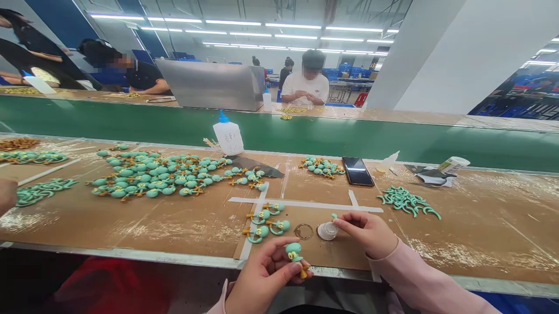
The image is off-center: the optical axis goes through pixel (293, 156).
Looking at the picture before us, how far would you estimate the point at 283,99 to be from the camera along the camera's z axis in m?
1.50

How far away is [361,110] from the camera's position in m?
1.25

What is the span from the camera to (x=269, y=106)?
3.498 feet

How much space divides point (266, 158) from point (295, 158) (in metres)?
0.11

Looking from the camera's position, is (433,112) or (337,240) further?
(433,112)

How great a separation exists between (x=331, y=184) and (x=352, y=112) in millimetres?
1088

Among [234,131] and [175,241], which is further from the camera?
[234,131]

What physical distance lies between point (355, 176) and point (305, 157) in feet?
0.65

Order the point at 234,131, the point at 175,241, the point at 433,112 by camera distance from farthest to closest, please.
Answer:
1. the point at 433,112
2. the point at 234,131
3. the point at 175,241

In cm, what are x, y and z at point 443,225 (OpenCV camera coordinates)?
(37.3, 22.7, 34.4)

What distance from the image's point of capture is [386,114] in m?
1.22

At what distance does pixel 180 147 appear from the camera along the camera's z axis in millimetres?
586

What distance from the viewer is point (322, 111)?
1.18m

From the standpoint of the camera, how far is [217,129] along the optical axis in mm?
454

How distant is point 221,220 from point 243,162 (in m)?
0.25

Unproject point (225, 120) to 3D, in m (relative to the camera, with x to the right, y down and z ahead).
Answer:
(-0.224, -0.159, 0.452)

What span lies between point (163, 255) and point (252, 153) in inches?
15.68

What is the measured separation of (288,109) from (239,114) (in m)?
0.48

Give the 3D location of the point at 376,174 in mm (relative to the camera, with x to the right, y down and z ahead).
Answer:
(294, 83, 492)

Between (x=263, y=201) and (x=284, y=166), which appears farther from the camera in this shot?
(x=284, y=166)

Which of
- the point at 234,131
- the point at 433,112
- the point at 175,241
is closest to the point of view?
the point at 175,241

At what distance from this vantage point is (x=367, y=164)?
1.753 ft

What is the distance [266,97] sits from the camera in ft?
3.32
